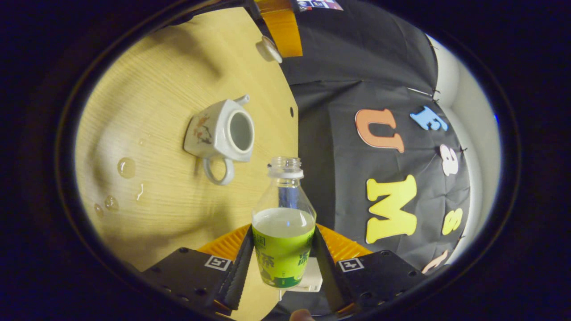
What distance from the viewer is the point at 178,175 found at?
12.1 cm

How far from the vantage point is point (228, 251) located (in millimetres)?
81

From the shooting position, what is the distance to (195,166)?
5.77 inches

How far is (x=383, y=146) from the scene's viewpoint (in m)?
0.632

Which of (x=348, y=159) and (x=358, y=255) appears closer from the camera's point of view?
(x=358, y=255)

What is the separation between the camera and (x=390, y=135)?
0.646m

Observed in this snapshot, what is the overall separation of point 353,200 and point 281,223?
0.574 m

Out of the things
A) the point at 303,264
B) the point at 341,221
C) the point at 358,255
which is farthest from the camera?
the point at 341,221

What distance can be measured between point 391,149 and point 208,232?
32.98 inches

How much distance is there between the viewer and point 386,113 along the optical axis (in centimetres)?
70.2

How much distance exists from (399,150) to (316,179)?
0.507 meters

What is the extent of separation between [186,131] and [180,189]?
7.5 centimetres

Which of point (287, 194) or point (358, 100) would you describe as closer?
point (287, 194)

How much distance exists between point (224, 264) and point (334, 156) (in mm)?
680

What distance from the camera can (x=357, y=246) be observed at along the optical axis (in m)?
0.084

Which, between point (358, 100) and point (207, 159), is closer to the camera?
point (207, 159)

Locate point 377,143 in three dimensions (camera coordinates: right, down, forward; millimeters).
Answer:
(486, -126, 646)

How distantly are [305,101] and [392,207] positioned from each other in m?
0.879

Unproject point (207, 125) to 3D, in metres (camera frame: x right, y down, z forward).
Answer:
(-0.070, -0.039, 0.108)

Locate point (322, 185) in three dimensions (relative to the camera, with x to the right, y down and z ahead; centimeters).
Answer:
(16.6, 11.1, 63.8)

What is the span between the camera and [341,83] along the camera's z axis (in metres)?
0.864

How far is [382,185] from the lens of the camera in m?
0.565

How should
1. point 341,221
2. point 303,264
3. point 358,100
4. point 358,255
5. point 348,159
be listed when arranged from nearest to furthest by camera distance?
point 358,255, point 303,264, point 341,221, point 348,159, point 358,100
